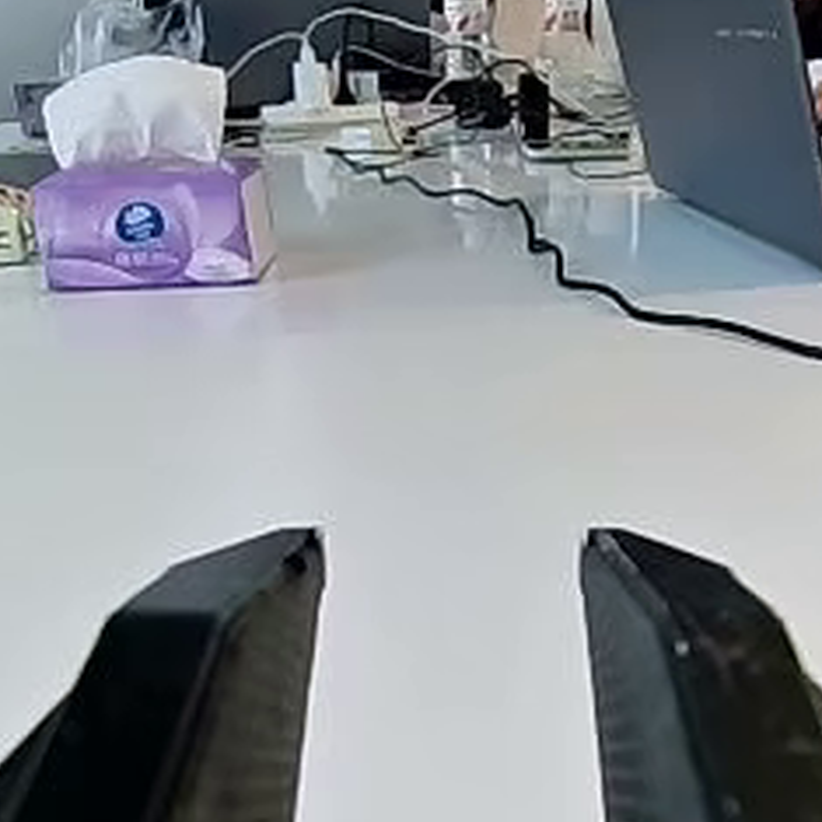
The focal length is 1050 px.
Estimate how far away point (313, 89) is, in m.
1.435
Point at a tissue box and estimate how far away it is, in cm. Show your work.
Pixel: (120, 225)
Edge pixels: (151, 161), (156, 284)
Apparent size = sqrt((156 - 151)**2 + (284 - 161)**2) = 123 px
Physical size ~ 6.6 cm
Depth = focal length * physical size / apparent size = 1050 * 6.6 / 123 = 56.3 cm
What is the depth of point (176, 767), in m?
0.063
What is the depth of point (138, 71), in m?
0.604
